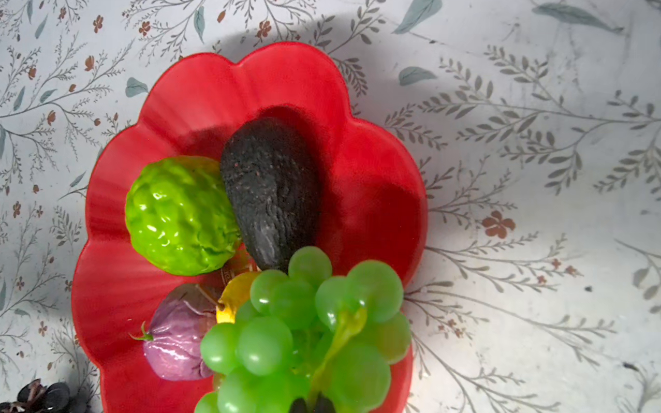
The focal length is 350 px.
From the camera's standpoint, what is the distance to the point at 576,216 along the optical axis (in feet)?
0.595

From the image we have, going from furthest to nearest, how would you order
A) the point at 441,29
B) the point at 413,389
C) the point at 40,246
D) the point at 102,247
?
the point at 40,246, the point at 102,247, the point at 441,29, the point at 413,389

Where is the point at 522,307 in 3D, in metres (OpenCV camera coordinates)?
(0.099, 0.049, 0.184)

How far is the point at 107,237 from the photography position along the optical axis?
252mm

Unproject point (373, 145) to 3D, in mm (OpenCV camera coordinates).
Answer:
(21, -28, 179)

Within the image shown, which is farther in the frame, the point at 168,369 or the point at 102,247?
the point at 102,247

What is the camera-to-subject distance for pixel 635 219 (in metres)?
0.172

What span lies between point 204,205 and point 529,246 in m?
0.182

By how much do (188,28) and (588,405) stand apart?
367 millimetres

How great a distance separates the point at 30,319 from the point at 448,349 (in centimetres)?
40.4

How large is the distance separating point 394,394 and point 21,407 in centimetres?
29.9

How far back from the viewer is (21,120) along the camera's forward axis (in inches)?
15.38

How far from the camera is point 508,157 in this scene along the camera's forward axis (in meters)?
0.197

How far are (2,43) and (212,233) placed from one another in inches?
18.00

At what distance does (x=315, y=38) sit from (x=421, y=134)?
105mm

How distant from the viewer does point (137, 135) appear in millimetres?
246

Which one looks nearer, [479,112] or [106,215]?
[479,112]

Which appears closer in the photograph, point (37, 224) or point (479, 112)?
point (479, 112)

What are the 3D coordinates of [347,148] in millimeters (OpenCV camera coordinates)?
(8, -30, 198)

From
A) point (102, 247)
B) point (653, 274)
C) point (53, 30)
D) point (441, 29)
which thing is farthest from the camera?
point (53, 30)

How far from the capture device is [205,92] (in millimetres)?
236

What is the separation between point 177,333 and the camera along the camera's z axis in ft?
0.649

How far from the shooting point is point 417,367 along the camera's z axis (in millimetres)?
199
